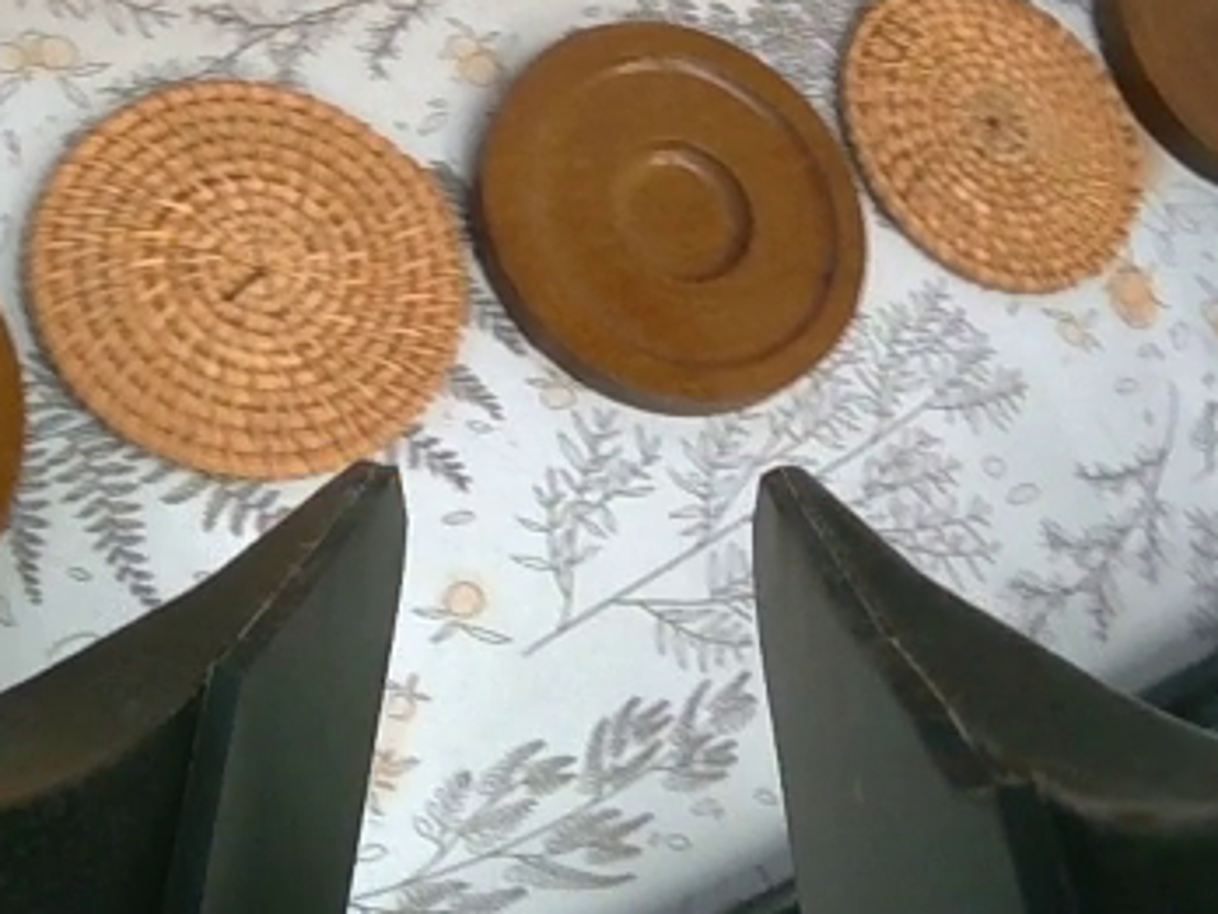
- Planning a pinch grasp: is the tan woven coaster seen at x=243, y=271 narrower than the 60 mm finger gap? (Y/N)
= N
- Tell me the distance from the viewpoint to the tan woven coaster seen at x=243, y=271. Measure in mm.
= 311
